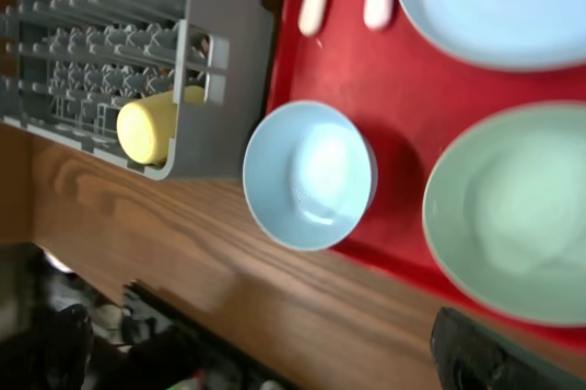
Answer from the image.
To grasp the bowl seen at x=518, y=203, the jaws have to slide right.
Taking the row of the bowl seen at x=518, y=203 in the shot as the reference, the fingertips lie below it.
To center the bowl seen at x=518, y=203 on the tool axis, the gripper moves 17.1 cm right and 3.3 cm down.
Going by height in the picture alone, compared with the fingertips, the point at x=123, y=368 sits lower.
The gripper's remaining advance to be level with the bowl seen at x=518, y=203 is 14.0 cm.
